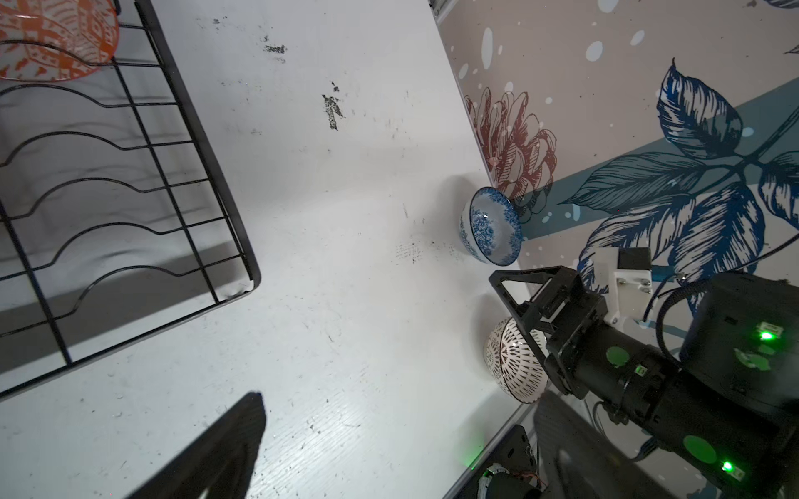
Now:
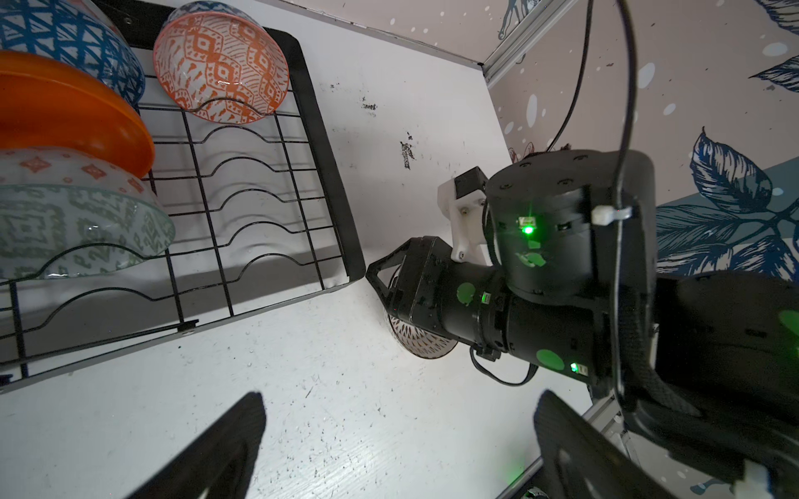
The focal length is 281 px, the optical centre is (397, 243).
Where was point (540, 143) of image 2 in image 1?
[497, 88]
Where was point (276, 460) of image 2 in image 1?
out of view
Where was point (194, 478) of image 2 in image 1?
on the gripper
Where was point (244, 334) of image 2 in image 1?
[107, 376]
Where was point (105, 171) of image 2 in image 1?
out of view
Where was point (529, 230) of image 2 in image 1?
moved
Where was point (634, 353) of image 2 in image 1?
moved
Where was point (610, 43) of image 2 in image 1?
out of view
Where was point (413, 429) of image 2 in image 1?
[356, 438]
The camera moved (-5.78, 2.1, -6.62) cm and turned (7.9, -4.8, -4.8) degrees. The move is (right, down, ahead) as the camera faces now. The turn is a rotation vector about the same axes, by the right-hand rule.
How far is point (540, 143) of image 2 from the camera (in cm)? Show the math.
Same point in image 1: (497, 88)
Lens distortion: small, but non-square pixels can throw off triangulation
Estimated depth ≈ 63.7 cm
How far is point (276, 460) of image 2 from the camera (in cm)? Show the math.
Same point in image 1: out of view, so can't triangulate
Estimated depth ≈ 27.1 cm
